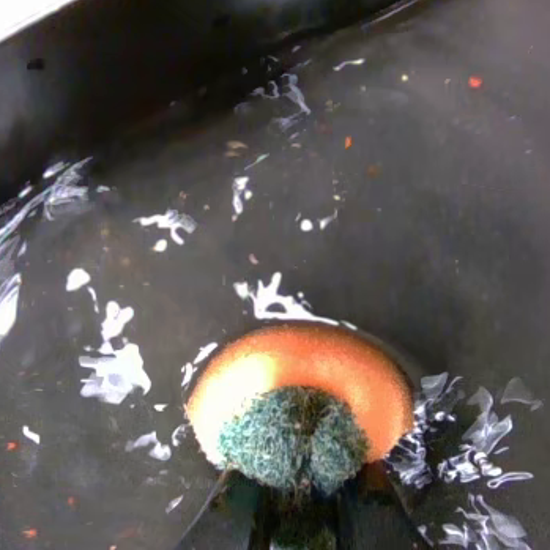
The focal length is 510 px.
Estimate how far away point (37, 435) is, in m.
0.109
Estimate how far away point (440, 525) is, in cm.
10.9
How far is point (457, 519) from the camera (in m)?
0.109
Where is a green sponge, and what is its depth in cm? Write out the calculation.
Pixel: (287, 460)
Edge pixels: (273, 486), (319, 391)
Size in pixels = sqrt((319 - 273)^2 + (486 - 391)^2) = 106 px
Real size ≈ 1.7 cm
Distance = focal length * real size / size in pixels = 510 * 1.7 / 106 = 8.2 cm
